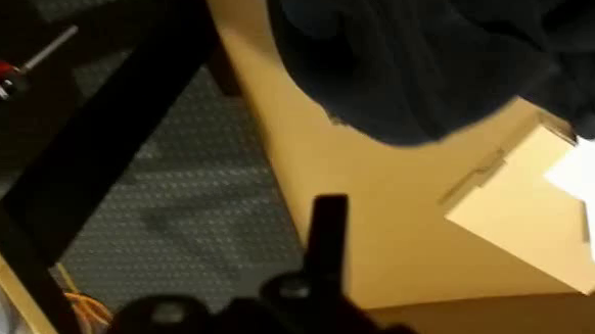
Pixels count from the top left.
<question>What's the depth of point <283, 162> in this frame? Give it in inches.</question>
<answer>38.4 in</answer>
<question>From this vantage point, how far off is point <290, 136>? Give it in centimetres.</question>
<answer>93.4 cm</answer>
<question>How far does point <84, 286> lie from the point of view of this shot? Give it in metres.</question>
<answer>2.009 m</answer>
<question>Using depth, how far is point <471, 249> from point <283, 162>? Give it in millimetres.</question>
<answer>272 mm</answer>
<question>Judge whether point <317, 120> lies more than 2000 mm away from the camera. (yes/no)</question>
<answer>No</answer>
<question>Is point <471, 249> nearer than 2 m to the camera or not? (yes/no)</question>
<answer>Yes</answer>
